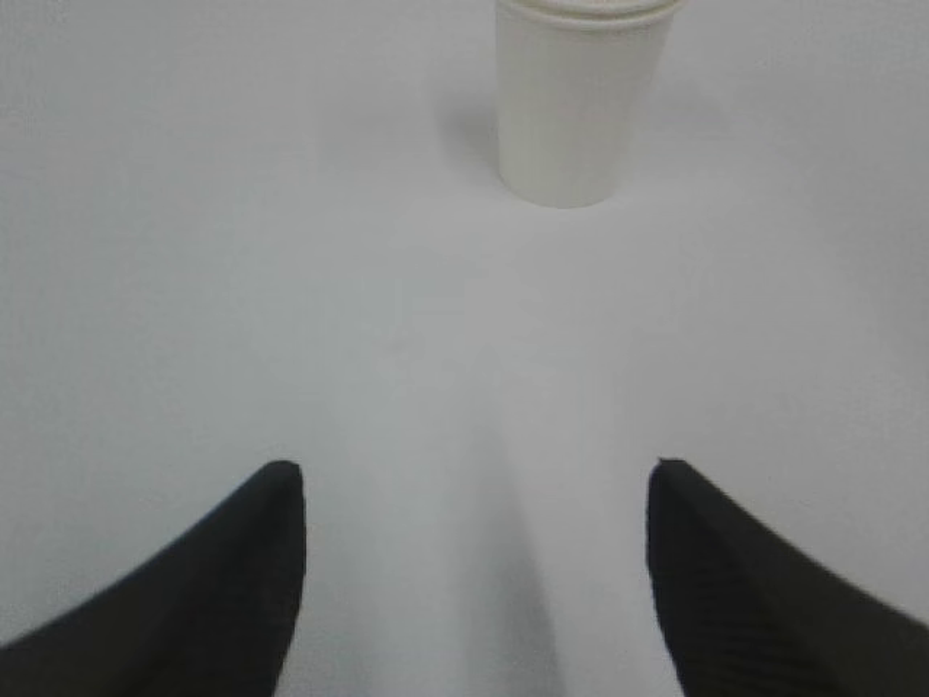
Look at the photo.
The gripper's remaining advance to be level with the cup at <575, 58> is 16.3 cm.
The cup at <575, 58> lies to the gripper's right.
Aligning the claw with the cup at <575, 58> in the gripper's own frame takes 3.5 cm to the right and 7.0 cm up.
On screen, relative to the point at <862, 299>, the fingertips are lower.
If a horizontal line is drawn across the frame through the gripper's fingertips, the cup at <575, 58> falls above it.
